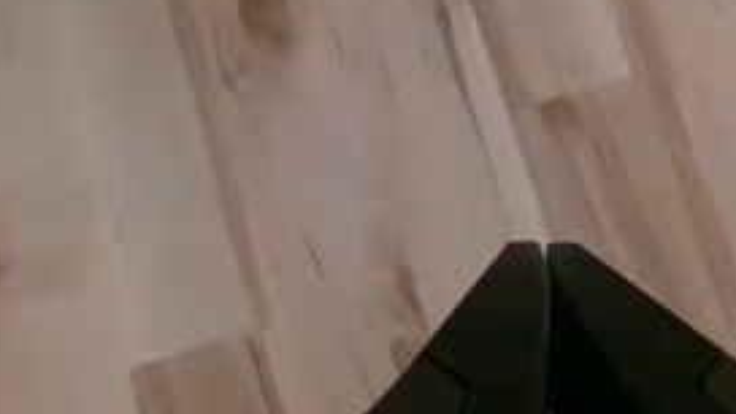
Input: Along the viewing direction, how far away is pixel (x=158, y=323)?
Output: Roughly 0.277 m
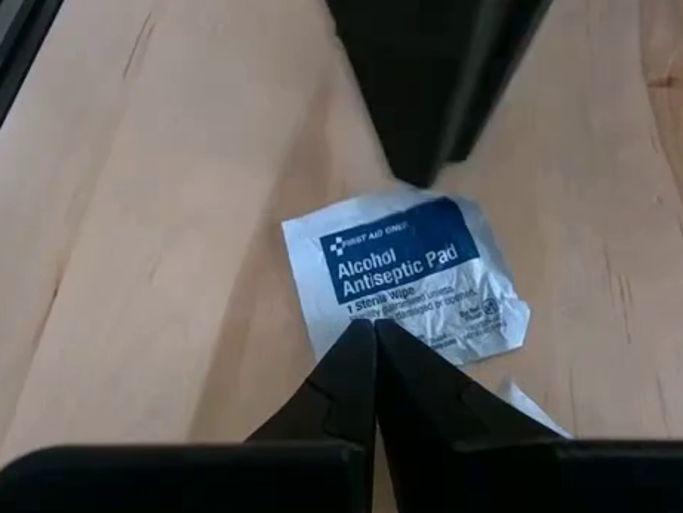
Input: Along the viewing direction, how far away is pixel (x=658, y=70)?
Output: Roughly 0.115 m
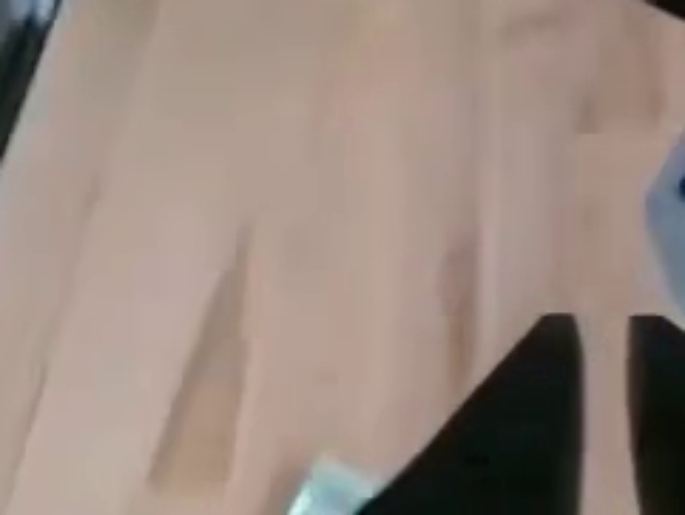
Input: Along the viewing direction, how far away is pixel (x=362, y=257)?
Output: Roughly 0.409 m
